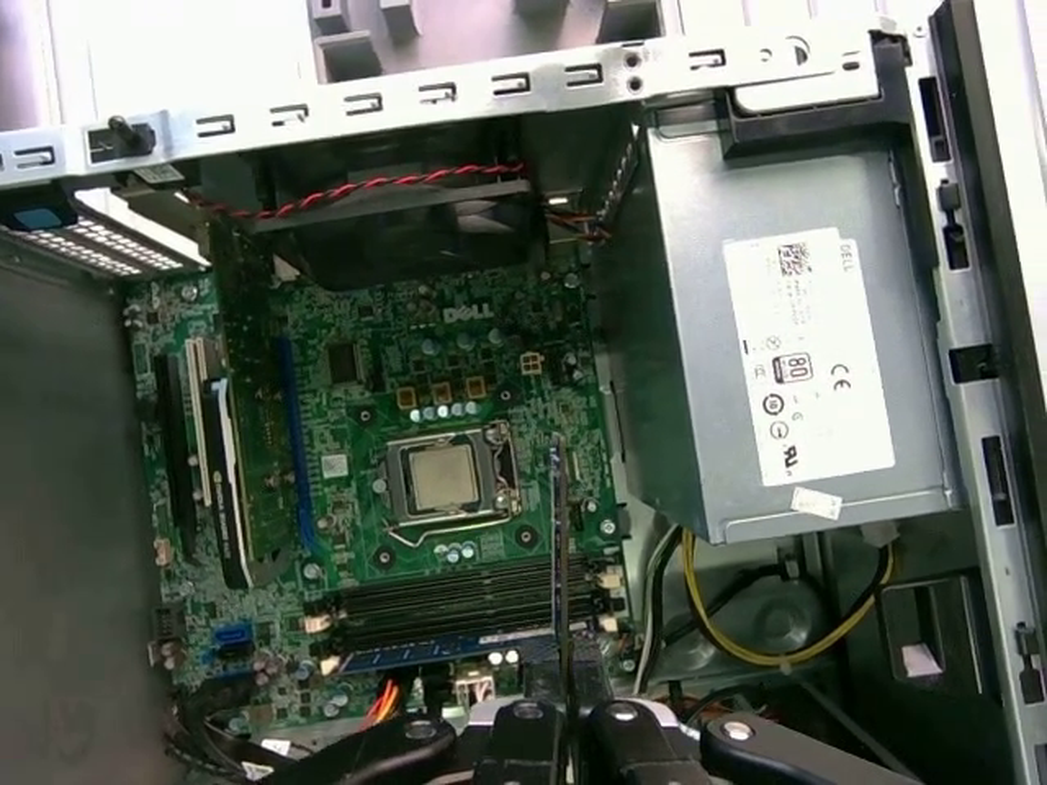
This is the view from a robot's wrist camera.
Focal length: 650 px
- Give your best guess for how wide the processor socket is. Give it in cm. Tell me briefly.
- Something like 6.7 centimeters.
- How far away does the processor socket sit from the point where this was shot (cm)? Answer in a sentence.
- I'd say 33.6 centimeters.
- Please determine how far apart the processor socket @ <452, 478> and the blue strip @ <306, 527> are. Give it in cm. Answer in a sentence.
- The distance is about 7.7 centimeters.
